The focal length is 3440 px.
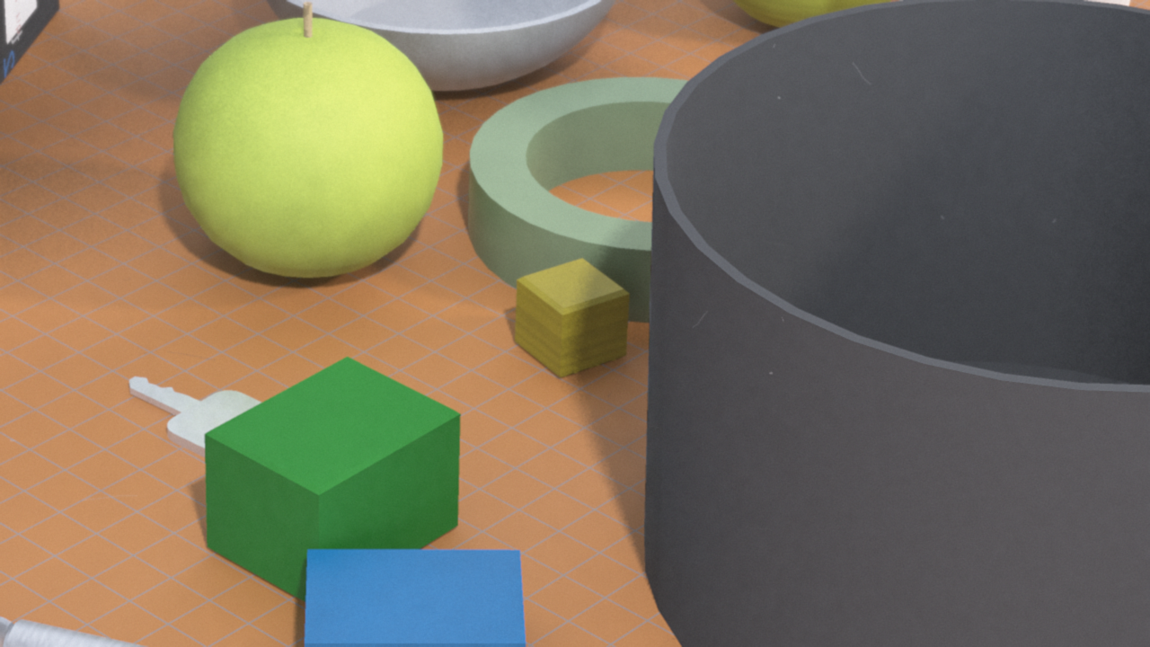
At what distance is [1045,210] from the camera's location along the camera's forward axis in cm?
94.4

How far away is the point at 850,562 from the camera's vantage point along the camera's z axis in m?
0.790

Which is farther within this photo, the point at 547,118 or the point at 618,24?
the point at 618,24

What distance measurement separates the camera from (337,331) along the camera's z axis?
97.8cm

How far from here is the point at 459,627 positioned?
32.35 inches

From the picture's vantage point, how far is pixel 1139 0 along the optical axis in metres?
1.187

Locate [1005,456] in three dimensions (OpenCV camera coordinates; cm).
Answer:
(9.5, 2.9, 75.8)

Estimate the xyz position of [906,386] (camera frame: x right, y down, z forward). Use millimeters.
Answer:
(73, 14, 758)

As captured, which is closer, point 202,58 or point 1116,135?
point 1116,135

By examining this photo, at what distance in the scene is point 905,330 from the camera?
96.1 cm

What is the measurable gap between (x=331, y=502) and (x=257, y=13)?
0.343 m

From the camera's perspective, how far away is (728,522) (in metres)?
0.815

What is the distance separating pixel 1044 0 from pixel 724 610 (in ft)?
0.652

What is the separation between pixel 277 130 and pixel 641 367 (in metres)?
0.122

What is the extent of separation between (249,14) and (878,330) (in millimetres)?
294

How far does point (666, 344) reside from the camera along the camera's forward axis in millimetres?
826

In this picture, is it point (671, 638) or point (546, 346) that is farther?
point (546, 346)

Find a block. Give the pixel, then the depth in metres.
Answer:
(414,598), 0.831 metres
